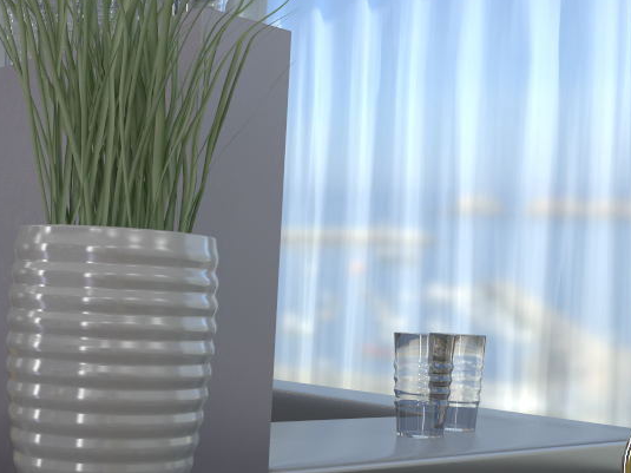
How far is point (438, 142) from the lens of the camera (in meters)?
4.59

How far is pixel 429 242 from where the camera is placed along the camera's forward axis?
15.0 ft

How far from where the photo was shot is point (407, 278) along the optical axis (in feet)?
15.3

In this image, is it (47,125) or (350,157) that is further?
(350,157)

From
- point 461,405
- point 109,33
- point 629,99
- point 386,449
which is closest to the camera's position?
point 109,33

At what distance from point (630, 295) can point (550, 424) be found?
2.53 meters

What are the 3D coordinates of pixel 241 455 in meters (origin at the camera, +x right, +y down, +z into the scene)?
(-0.06, 0.19, 0.90)

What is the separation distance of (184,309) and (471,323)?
3688 mm

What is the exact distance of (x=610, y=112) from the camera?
3945mm

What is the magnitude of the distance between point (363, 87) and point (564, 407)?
1821 mm

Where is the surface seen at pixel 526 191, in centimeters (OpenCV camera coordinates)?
(85, -18, 426)

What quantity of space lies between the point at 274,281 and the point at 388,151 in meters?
3.94

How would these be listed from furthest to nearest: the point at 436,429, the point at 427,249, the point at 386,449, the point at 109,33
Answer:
the point at 427,249
the point at 436,429
the point at 386,449
the point at 109,33

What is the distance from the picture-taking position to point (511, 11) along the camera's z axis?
4.37m

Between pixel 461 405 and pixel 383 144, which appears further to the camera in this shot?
pixel 383 144

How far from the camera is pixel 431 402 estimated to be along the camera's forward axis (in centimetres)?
119

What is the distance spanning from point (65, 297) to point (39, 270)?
29 mm

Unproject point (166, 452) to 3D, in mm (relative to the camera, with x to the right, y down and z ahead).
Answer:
(-100, 146, 701)

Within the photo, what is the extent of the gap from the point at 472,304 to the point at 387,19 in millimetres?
1429

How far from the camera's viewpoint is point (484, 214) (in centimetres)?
433

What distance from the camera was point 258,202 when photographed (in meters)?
0.91

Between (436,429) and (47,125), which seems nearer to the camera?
(47,125)

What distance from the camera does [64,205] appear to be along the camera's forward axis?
72cm
